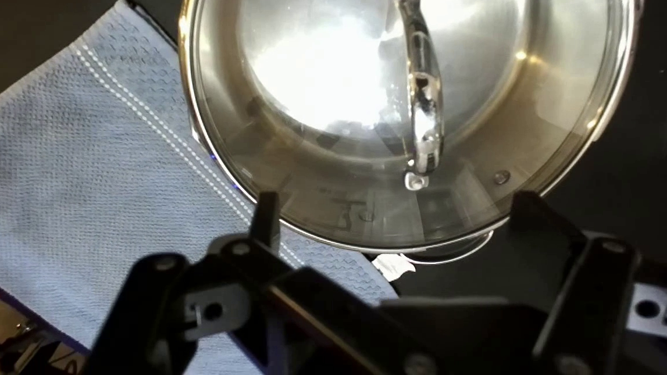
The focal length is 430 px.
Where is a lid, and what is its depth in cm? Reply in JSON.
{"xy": [489, 77], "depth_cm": 36.6}
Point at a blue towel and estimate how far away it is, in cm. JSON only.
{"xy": [85, 186], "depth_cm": 41.1}
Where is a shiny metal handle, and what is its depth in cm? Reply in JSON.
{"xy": [424, 79], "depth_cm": 19.8}
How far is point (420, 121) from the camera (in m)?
0.202
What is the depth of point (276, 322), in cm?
9.4
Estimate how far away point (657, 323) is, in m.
0.114
